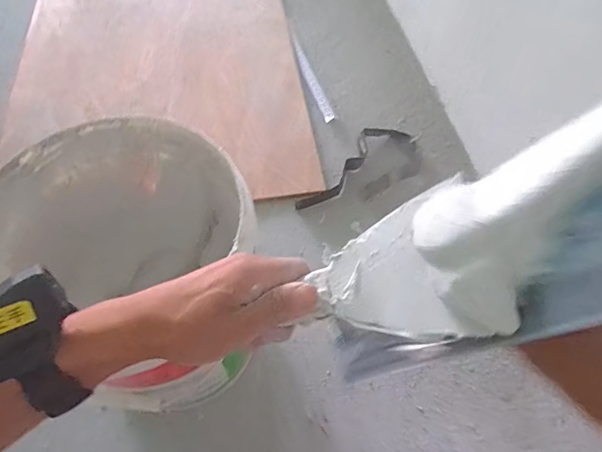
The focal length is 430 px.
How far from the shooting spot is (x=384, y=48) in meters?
1.198

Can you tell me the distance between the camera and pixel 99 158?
22.85 inches

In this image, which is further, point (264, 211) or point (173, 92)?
point (173, 92)

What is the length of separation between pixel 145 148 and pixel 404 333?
45.8 centimetres

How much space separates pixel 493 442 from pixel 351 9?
116.7cm

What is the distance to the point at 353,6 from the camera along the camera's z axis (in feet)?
4.242

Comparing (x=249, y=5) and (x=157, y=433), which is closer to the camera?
(x=157, y=433)

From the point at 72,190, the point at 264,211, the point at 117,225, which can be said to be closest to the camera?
the point at 72,190

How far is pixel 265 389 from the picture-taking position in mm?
728

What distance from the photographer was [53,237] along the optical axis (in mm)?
608

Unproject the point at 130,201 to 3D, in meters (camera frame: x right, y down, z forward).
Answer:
(-0.250, -0.036, 0.644)

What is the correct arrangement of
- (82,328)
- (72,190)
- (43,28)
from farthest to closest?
(43,28) → (72,190) → (82,328)

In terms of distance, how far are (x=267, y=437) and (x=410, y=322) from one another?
53.9 cm

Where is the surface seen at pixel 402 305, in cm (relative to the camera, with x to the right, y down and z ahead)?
(6.1, 4.7, 25.9)

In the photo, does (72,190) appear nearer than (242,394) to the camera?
Yes

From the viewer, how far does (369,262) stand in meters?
0.278

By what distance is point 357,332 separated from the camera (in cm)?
33.7

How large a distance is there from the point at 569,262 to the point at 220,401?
0.634m

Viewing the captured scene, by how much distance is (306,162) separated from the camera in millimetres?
976

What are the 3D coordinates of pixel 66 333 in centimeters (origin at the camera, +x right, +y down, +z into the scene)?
(-13.7, 6.3, 25.8)

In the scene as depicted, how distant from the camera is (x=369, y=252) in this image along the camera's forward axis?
28.1 centimetres

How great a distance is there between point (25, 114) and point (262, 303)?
1083 mm

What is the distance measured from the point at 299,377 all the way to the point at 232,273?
51.0 centimetres
